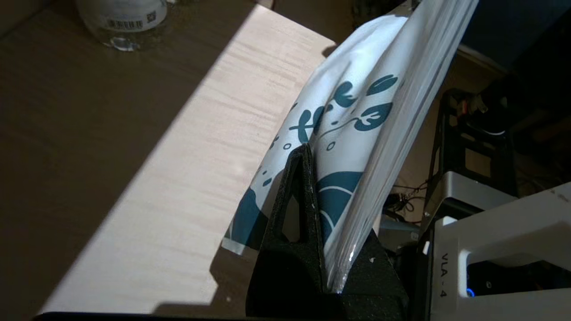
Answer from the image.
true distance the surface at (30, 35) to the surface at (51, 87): 0.057 meters
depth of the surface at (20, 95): 0.217 meters
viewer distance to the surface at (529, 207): 0.320 meters
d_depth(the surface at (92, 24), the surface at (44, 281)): 0.062 meters
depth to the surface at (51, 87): 0.226 meters
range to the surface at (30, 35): 0.240 meters
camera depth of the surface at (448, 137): 0.543 meters
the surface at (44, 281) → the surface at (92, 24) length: 0.195 meters
